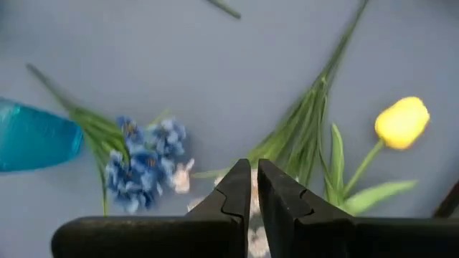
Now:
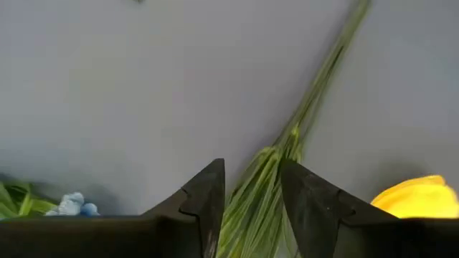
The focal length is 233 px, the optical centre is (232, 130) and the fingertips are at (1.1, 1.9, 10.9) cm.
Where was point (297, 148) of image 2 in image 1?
[325, 92]
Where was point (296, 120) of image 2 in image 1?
[325, 72]
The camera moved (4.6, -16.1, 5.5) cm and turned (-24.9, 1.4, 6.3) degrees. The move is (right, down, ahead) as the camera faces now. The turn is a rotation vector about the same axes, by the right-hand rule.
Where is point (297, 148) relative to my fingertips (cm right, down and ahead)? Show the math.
In image 1: (325, 92)
Lens distortion: small
Corrected for the turn = (325, 92) rotated by (24.9, -1.4, -6.3) degrees = (325, -40)
Disparity in y = -40 - 148 = -188 px
Pixels from centre = -40 - 130 = -170 px
Depth = (focal length * move down - pixels from centre * move ahead) / disparity = (233 * (-16.1) - (-170) * 5.5) / (-188) = (-3751.3 - (-935)) / (-188) = -2816.3 / (-188) = 15.0 cm
Right of the camera = (x - centre x) * depth / focal length = (297 - 232) * 15.0 / 233 = 4.2 cm
Down from the camera = (y - centre y) * depth / focal length = (148 - 130) * 15.0 / 233 = 1.2 cm
Offset = (right, down, depth) - fingertips = (4.2, 1.2, 15.0) - (1.1, 1.9, 10.9) = (3.1, -0.7, 4.1) cm
Would closing now pinch that exact spot? no
